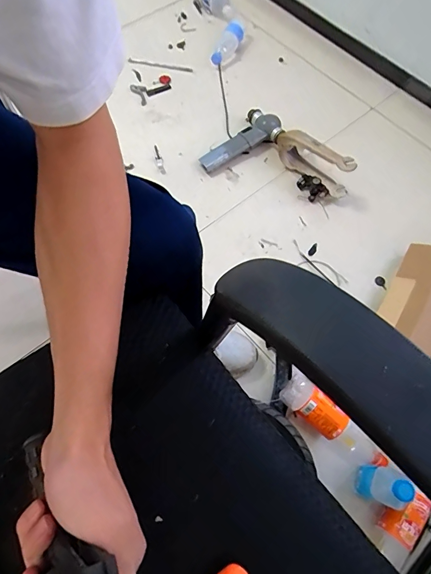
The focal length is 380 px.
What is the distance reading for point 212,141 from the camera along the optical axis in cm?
110.4

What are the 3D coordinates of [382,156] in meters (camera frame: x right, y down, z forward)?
(0.507, -0.396, 1.163)

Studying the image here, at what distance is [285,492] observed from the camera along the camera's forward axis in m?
0.33

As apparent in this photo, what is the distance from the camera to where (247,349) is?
2.650ft

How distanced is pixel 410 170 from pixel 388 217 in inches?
5.63

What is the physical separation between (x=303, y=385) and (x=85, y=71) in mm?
637

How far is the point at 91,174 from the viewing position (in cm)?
29.1

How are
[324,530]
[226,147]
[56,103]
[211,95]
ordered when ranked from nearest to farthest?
[56,103]
[324,530]
[226,147]
[211,95]

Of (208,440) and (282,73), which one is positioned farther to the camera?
(282,73)

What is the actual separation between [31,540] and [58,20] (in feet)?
1.06

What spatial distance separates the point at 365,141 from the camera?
1.18 m

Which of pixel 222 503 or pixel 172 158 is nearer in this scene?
pixel 222 503

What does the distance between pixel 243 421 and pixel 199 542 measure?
10.1cm

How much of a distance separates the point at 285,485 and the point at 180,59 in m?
1.31

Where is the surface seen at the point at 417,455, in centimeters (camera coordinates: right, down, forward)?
(8.1, 6.8, 15.4)

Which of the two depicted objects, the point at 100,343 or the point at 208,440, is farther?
the point at 208,440

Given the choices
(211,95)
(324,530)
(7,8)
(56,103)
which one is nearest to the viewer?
(7,8)

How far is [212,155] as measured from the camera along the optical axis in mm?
1043

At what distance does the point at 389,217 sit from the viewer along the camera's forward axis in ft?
3.74

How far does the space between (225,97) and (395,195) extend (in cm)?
58.8

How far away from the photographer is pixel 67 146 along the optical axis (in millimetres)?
291

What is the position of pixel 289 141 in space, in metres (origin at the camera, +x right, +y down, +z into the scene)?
(0.199, -0.392, 1.032)

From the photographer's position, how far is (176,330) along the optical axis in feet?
1.27
